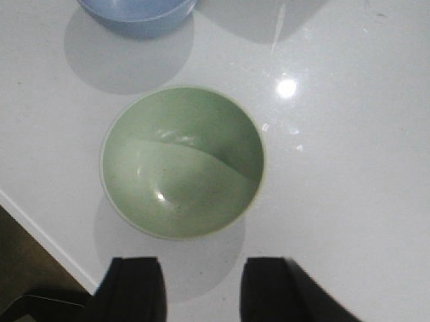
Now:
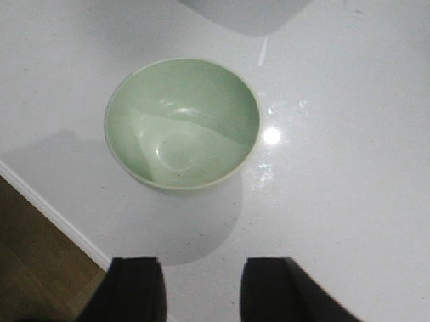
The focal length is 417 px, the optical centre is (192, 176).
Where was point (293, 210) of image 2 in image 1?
[297, 247]
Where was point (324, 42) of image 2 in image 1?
[340, 51]
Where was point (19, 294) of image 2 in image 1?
[33, 264]
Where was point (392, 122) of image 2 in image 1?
[408, 149]
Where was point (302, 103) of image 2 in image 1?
[312, 124]
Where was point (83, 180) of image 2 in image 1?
[81, 209]
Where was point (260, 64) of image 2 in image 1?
[269, 78]
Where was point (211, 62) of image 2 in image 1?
[213, 92]
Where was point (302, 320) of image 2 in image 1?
on the gripper
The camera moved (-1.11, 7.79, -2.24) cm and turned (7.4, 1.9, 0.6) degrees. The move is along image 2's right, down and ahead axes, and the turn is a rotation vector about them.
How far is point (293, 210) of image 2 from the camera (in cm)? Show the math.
Same point in image 1: (297, 247)
Lens distortion: small
Corrected for the turn = (297, 247) rotated by (-7.4, -1.9, -0.6) degrees = (286, 302)
Shift in y = 302 - 210 = 92 px
Pixels from centre = 302 - 176 = 126 px
Depth = (focal length × move down - pixels from centre × move ahead) / shift = (417 × 7.79 - 126 × (-2.24)) / 92 = (3248.43 - (-282.24)) / 92 = 3530.67 / 92 = 38.4 cm
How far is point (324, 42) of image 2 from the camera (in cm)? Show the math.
Same point in image 1: (340, 51)
Lens distortion: small
Corrected for the turn = (340, 51) rotated by (-7.4, -1.9, -0.6) degrees = (320, 107)
Shift in y = 107 - 42 = 65 px
Pixels from centre = 107 - 176 = -69 px
Depth = (focal length × move down - pixels from centre × move ahead) / shift = (417 × 7.79 - (-69) × (-2.24)) / 65 = (3248.43 - 154.56) / 65 = 3093.87 / 65 = 47.6 cm
